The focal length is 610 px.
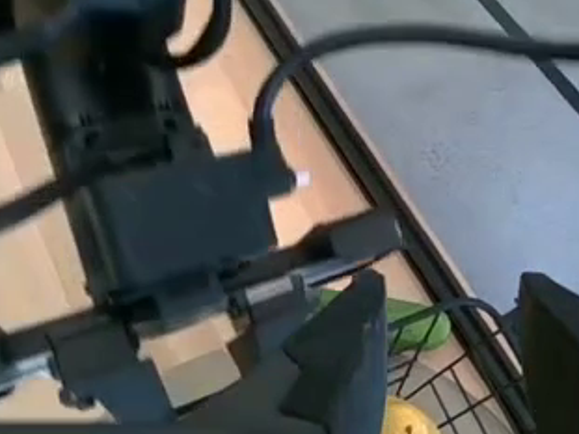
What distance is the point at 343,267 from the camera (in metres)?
0.241

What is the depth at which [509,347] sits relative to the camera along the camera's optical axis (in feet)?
1.449

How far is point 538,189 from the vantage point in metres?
1.544

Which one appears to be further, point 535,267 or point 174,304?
point 535,267

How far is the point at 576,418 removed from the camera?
0.073 m

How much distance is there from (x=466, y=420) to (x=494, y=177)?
121.3cm

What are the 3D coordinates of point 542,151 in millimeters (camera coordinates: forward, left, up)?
(1614, -709, 183)

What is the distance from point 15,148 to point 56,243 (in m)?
0.092

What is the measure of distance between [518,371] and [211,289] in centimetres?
31.3

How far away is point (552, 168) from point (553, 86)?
32.9 centimetres

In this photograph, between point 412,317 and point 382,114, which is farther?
point 382,114

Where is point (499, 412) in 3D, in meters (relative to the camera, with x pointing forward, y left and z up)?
(0.434, -0.156, -0.146)

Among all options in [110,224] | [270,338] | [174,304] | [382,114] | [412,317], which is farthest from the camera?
[382,114]

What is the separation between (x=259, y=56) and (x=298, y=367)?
548mm

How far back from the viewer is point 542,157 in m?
1.601

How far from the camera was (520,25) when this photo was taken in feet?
6.214

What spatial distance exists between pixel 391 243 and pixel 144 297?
104mm

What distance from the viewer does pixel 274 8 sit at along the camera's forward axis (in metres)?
0.615

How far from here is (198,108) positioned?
54.9cm

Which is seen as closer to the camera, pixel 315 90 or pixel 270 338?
pixel 270 338

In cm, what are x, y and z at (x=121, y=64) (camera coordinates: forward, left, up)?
(21.9, 5.6, 5.3)

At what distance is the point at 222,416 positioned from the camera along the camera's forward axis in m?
0.063

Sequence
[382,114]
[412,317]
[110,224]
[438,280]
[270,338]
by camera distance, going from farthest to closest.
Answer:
1. [382,114]
2. [438,280]
3. [412,317]
4. [270,338]
5. [110,224]
